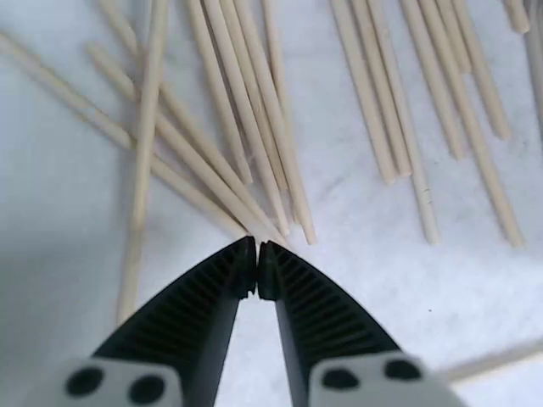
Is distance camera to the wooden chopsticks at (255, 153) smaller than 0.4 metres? Yes
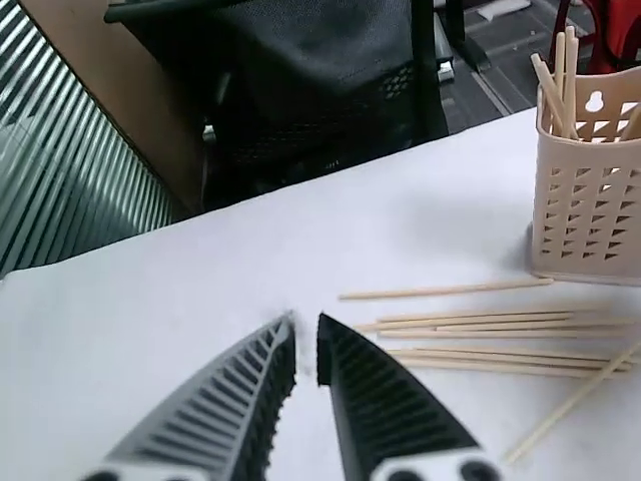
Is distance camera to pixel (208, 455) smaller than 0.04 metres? No
